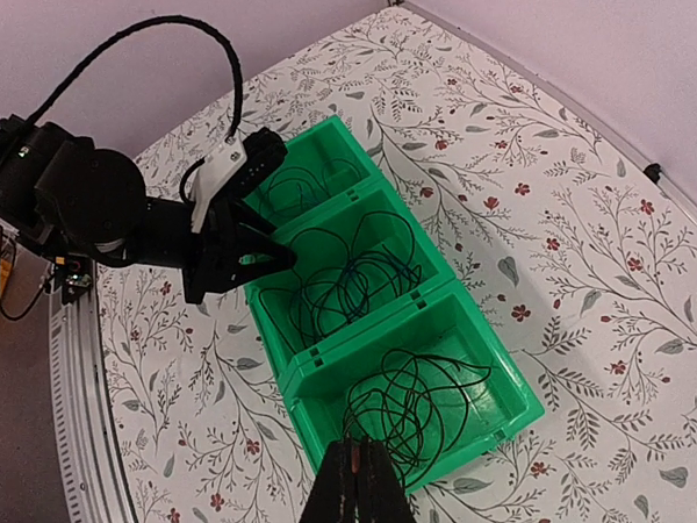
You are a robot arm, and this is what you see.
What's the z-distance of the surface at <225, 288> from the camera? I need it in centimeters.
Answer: 33.1
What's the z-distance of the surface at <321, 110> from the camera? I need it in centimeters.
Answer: 56.1
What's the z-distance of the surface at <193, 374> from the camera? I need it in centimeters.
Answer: 41.4
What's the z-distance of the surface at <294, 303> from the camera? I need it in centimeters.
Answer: 41.0
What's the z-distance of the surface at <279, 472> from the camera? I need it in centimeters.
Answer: 33.6
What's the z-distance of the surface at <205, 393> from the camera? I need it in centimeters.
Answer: 39.8
